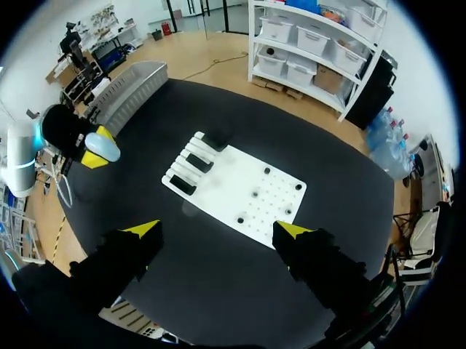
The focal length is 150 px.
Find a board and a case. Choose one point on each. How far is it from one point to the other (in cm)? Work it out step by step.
Board: at (240, 193), depth ≈ 31.5 cm
Case: at (102, 147), depth ≈ 14.2 cm
Gap across the image ≈ 19.5 cm
Depth gap = 31.5 - 14.2 = 17.3 cm
Straight-line distance = √(gap across the image² + depth gap²) = √(19.5² + 17.3²) = 26.1 cm
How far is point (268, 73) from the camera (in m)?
1.376
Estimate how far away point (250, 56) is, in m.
1.261
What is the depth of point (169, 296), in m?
0.237
